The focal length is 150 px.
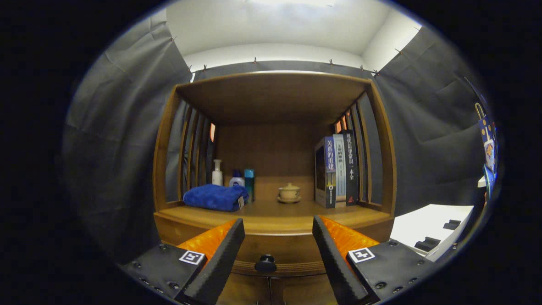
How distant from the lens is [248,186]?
571 millimetres

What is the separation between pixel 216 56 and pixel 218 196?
2302mm

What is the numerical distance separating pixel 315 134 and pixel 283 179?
0.910 feet

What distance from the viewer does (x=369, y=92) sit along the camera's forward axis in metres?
0.342

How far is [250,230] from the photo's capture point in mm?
251

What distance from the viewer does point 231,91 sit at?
1.418 feet

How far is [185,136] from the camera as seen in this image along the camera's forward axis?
440 mm

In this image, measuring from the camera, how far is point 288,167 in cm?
65.0

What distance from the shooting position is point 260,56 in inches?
64.67

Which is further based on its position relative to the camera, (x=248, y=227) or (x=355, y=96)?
(x=355, y=96)

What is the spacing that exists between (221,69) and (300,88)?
159.7cm

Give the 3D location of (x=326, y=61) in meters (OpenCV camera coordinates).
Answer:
(0.735, -1.461, 1.614)

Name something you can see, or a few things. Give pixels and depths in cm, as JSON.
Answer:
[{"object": "saucer", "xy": [289, 201], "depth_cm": 51.8}, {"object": "folded blue towel", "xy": [216, 197], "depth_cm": 38.8}, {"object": "cabinet", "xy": [163, 139], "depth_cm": 33.0}, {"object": "drawer", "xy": [275, 254], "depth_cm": 22.8}]

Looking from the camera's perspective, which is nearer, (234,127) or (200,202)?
(200,202)

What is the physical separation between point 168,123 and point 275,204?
18.45 inches

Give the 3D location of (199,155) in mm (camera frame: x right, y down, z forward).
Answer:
(-279, 10, 541)

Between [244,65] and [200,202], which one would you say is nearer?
[200,202]

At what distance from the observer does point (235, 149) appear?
694mm
